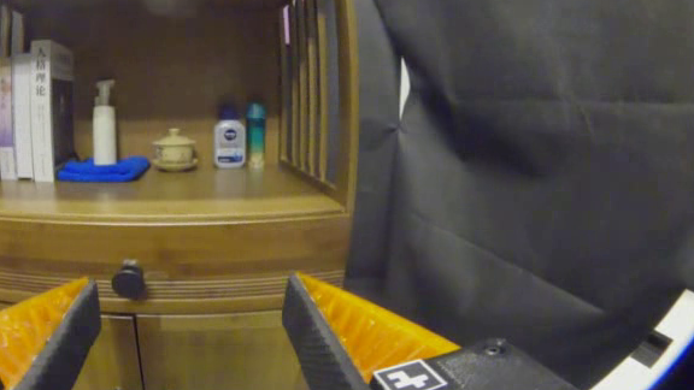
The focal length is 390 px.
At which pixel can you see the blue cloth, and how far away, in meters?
(103, 170), 0.572 meters

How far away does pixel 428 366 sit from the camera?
0.293 ft

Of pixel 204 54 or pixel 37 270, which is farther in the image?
pixel 204 54

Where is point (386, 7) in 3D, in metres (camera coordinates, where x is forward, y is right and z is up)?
(1.075, 0.166, 0.635)

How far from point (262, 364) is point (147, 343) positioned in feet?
0.54

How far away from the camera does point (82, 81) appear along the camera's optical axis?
23.95 inches

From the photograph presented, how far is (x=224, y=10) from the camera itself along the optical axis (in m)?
0.70

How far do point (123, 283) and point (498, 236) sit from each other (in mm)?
776

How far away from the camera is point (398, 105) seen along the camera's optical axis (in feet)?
3.86

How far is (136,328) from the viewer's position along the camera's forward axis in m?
0.42

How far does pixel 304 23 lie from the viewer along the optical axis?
60.2 centimetres

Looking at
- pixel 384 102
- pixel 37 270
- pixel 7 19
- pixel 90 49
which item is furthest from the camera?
pixel 384 102

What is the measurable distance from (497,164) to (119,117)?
0.84m

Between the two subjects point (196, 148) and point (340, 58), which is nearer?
point (340, 58)

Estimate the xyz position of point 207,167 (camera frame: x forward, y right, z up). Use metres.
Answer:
(0.755, -0.283, 0.062)

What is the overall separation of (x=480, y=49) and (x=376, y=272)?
85.6 centimetres

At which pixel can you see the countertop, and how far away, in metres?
(186, 190), 0.560 metres

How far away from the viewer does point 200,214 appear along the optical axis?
44.4 cm

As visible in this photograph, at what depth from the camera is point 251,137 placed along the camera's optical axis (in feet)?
2.51
